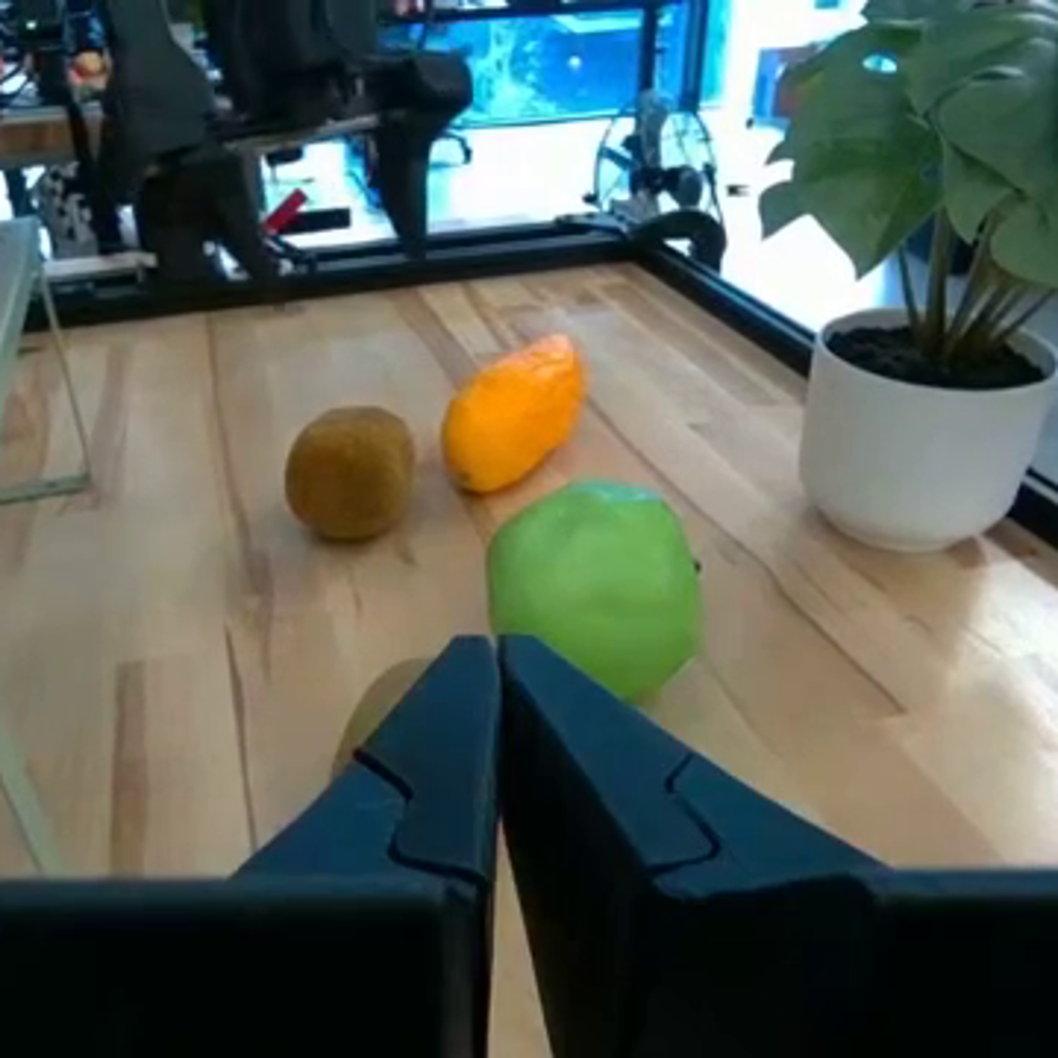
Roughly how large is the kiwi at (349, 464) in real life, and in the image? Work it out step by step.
True size ≈ 6.0 cm
Edges: (349, 407), (349, 539)
Apparent size = 539 - 407 = 132 px
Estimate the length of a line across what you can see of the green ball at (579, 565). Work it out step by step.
True size ≈ 7.5 cm
Edges: (503, 526), (702, 628)
Apparent size = √((702 - 503)² + (628 - 526)²) = 224 px
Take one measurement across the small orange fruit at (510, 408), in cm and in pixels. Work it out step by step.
True size ≈ 5.3 cm
Edges: (478, 373), (549, 451)
Apparent size = √((549 - 478)² + (451 - 373)²) = 105 px
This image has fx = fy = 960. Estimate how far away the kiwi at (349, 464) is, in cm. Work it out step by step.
Depth = focal length × true size / apparent size = 960 × 6.0 / 132 = 43.6 cm
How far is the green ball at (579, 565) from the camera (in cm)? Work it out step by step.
Depth = focal length × true size / apparent size = 960 × 7.5 / 224 = 32.1 cm
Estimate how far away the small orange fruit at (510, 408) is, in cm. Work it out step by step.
Depth = focal length × true size / apparent size = 960 × 5.3 / 105 = 48.5 cm
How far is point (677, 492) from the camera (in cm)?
47.4
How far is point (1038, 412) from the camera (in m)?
0.38
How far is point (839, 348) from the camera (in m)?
0.42
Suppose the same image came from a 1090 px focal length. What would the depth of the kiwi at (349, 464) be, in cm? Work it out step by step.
Depth = focal length × true size / apparent size = 1090 × 6.0 / 132 = 49.5 cm
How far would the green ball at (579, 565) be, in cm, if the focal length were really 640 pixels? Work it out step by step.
Depth = focal length × true size / apparent size = 640 × 7.5 / 224 = 21.4 cm
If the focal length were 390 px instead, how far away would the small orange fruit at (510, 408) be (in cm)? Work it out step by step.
Depth = focal length × true size / apparent size = 390 × 5.3 / 105 = 19.7 cm
